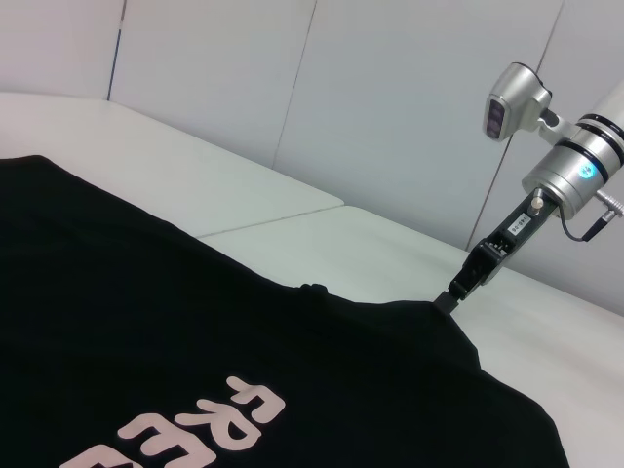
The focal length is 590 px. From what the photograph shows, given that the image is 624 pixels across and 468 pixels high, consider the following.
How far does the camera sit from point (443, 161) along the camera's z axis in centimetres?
93.2

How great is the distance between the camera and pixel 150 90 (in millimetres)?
1136

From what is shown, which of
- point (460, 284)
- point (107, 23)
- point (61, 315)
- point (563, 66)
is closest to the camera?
point (61, 315)

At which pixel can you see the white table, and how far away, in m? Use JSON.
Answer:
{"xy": [370, 253], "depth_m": 0.769}

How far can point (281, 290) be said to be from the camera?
0.55 m

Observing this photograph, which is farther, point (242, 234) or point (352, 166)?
point (352, 166)

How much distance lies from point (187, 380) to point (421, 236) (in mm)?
599

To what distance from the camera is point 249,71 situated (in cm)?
105.2

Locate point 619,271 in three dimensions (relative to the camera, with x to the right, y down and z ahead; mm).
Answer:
(445, 48, 849)

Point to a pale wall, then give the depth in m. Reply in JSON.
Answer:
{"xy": [390, 117], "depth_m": 0.959}

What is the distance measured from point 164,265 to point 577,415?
384 millimetres

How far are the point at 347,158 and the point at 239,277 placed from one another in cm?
49.8

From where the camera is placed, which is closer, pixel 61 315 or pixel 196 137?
pixel 61 315

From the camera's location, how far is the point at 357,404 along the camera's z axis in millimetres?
425

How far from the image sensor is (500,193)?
2.950 feet

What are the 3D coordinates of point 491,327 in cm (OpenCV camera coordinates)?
(20.2, 9.7, 64.5)

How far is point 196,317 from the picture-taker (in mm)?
477

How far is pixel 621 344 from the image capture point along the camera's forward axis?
2.321ft

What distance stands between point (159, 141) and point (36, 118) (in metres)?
0.19
